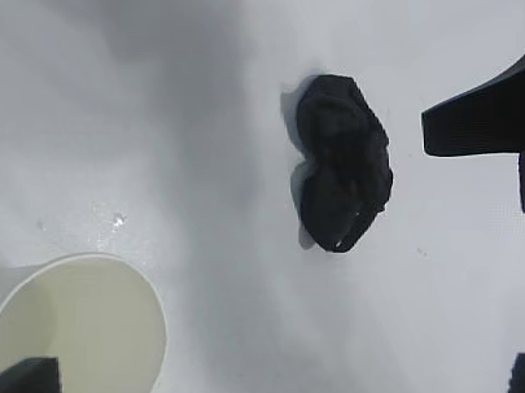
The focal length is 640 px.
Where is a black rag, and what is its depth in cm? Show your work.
Pixel: (342, 135)
Edge pixels: (342, 77), (347, 251)
Size in the image = √((347 − 342)² + (251 − 77)²) = 174 px
Real size ≈ 11.7 cm
Depth = focal length × real size / size in the image = 640 × 11.7 / 174 = 43.0 cm
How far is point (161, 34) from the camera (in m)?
0.348
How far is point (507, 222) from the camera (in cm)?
66.5
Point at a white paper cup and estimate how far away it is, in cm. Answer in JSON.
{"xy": [86, 310], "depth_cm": 28.6}
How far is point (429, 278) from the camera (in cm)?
55.6
